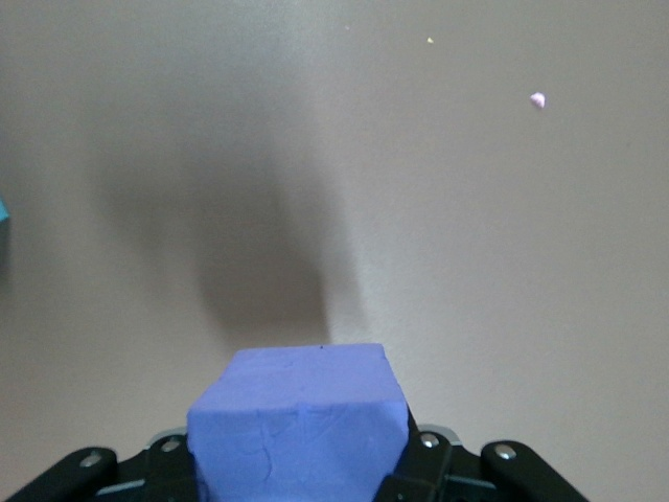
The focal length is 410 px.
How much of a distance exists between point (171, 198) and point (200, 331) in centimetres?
8.3

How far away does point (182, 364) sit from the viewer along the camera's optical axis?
0.248 m

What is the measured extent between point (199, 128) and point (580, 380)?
0.301 meters

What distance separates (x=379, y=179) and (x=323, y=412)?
173 millimetres

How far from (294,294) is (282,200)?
5.9 centimetres

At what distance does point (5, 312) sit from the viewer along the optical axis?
23.7 cm

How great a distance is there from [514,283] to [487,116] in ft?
0.367

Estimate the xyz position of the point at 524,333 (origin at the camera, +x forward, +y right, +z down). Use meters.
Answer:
(0.270, 0.126, 0.054)

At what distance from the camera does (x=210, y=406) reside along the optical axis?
11.6cm

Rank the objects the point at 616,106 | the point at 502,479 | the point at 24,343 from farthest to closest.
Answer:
the point at 616,106 > the point at 24,343 > the point at 502,479

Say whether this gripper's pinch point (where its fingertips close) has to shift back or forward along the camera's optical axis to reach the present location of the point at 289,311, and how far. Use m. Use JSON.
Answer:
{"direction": "forward", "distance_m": 0.091}

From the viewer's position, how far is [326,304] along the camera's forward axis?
0.257 meters

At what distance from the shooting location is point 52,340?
0.789 ft

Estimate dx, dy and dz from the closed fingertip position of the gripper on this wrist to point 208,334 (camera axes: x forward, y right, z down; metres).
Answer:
(0.086, -0.068, -0.009)

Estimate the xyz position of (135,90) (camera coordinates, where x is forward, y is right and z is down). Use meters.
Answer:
(0.242, -0.122, -0.098)

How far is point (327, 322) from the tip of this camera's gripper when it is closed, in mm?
94

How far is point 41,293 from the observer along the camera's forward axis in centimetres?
23.9

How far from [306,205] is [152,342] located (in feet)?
0.416

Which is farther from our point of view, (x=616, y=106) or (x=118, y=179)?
(x=616, y=106)

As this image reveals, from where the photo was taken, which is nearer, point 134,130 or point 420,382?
point 134,130

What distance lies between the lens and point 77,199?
0.240m

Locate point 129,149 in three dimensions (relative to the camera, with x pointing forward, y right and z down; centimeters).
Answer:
(24.3, -12.6, -6.3)

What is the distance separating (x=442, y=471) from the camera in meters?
0.100

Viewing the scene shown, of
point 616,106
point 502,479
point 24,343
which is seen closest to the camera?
point 502,479

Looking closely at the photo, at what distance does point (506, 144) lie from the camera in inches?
10.48

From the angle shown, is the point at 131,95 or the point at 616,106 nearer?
the point at 131,95

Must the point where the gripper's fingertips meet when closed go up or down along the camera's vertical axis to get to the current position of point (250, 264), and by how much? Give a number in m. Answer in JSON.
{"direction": "up", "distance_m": 0.053}
